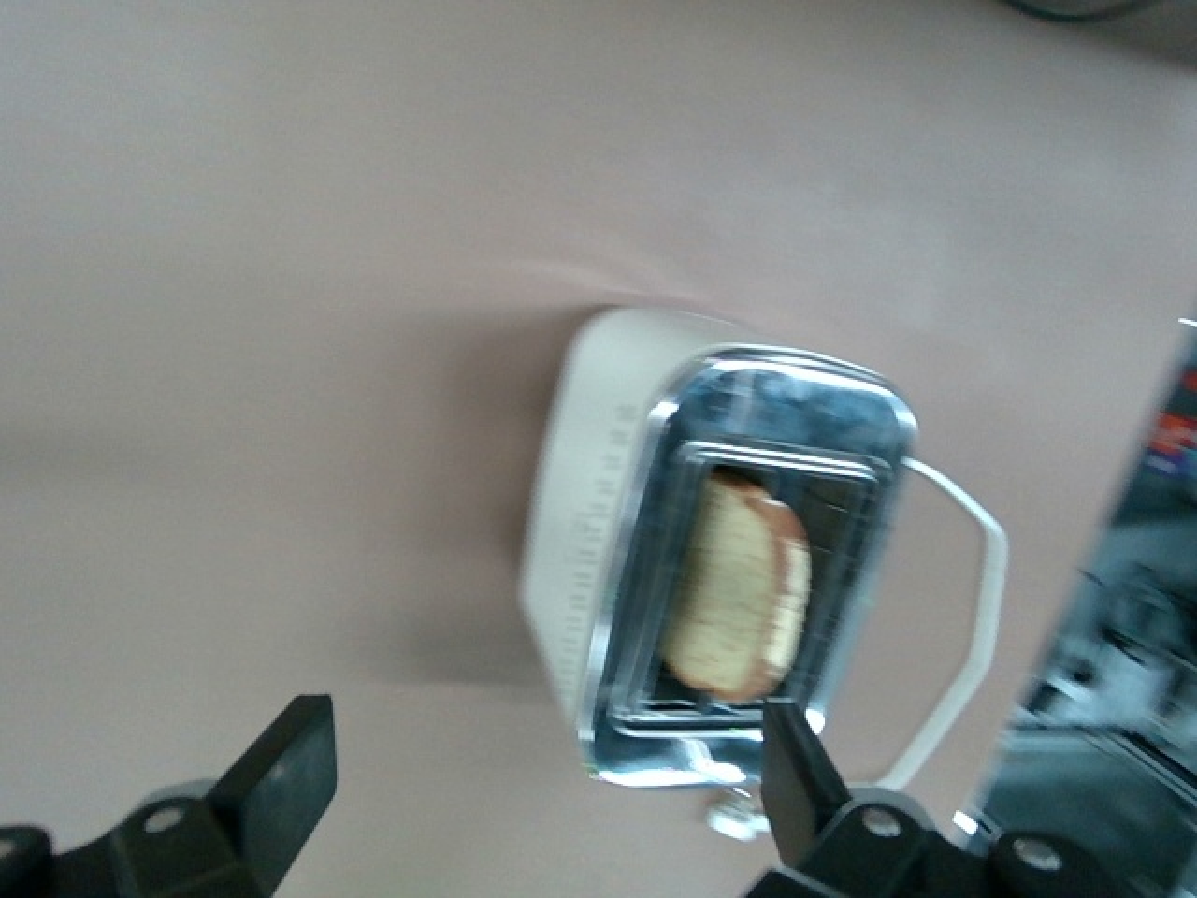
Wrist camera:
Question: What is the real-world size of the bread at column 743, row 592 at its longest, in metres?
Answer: about 0.111 metres

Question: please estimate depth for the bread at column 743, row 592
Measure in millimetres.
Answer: about 348 millimetres

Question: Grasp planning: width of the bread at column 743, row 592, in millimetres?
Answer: about 63 millimetres

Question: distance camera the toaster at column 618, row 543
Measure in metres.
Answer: about 0.353 metres

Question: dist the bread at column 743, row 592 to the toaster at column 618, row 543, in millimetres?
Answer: about 65 millimetres

